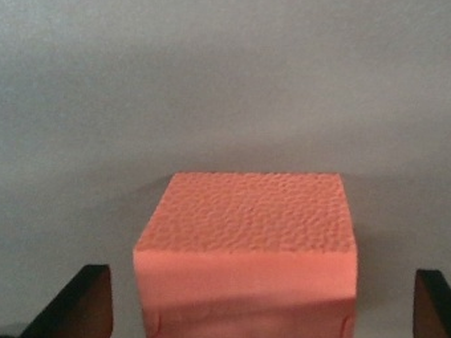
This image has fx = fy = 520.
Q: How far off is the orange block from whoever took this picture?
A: 127 mm
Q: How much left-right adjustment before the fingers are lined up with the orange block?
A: 2 mm to the left
